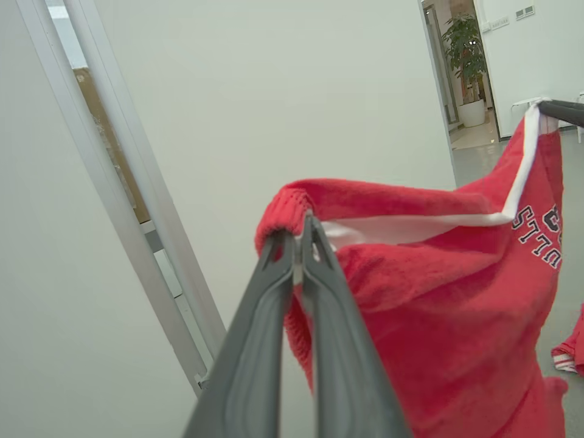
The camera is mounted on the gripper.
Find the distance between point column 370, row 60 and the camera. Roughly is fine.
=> 62 centimeters
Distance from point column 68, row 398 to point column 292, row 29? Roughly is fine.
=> 66 centimeters
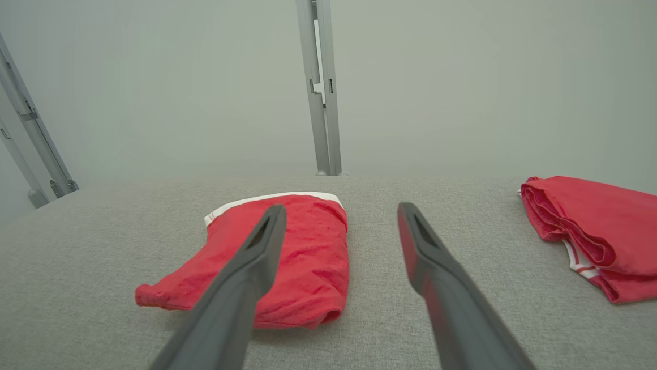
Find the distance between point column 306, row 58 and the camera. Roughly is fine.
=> 73 centimeters
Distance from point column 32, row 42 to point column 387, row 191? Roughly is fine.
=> 121 centimeters
